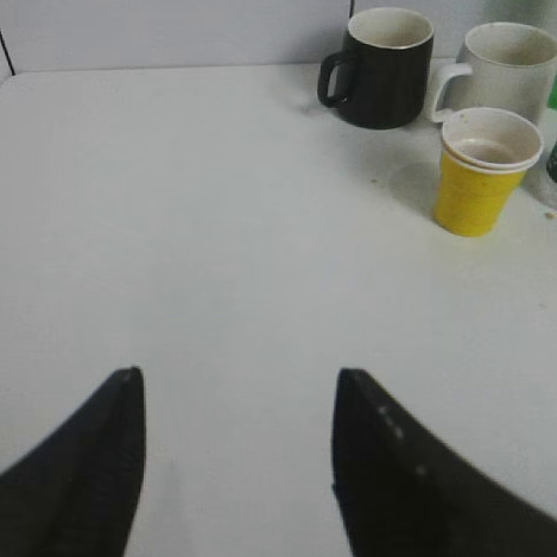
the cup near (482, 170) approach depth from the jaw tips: 32.1 cm
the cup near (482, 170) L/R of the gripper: Right
